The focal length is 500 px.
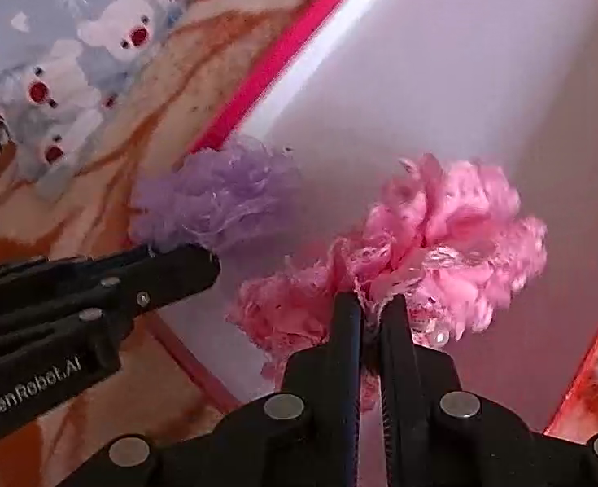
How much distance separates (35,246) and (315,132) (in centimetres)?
27.2

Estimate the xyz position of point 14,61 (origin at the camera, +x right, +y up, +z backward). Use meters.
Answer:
(-0.255, 0.147, -0.369)

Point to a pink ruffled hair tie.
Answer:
[434,245]

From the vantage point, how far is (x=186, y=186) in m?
0.208

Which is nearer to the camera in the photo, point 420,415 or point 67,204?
point 420,415

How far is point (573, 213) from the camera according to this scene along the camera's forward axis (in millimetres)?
161

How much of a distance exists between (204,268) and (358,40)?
0.167 metres

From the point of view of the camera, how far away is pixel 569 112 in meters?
0.179

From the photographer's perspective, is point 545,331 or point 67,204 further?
point 67,204

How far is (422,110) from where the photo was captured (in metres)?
0.224

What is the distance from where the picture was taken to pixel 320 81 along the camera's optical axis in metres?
0.274

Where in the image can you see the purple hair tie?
[220,200]

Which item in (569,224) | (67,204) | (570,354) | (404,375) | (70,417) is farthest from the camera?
(67,204)

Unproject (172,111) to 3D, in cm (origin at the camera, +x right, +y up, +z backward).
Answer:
(-9.3, 9.3, -35.0)

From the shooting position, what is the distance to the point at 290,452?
0.078 meters

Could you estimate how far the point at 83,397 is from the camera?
0.770 ft

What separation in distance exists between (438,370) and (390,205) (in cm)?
6.1

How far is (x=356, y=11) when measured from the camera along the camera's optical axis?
286 mm

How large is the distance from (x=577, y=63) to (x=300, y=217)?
0.144 metres
